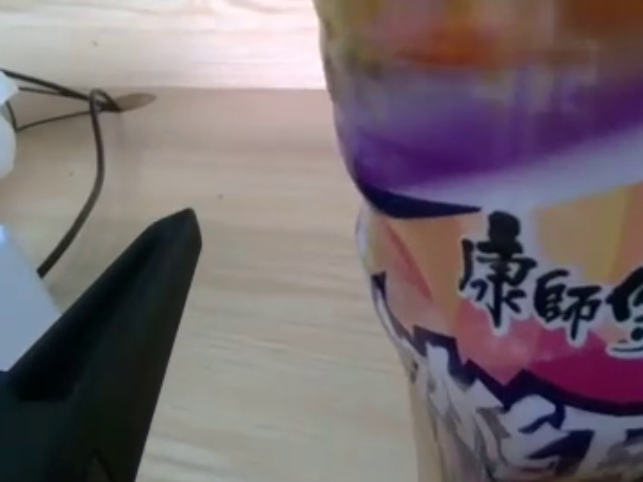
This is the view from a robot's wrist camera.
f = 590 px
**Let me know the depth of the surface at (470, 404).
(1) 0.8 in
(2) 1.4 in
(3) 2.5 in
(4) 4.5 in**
(3)

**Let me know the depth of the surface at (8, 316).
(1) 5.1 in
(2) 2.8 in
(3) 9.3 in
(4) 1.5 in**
(3)

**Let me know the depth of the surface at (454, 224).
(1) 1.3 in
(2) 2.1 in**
(2)

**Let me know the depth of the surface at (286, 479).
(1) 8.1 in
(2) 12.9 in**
(1)

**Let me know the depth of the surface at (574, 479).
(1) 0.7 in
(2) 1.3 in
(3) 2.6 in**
(3)

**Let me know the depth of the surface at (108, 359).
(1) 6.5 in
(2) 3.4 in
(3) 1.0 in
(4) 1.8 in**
(2)

